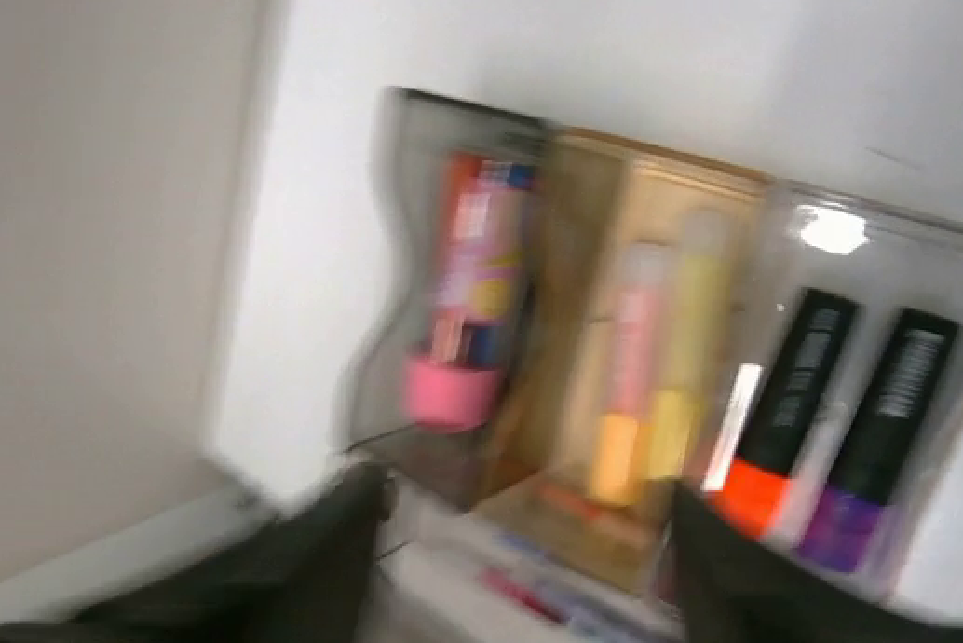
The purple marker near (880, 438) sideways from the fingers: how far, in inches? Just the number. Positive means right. 5.1
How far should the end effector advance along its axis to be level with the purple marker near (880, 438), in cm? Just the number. 8.4
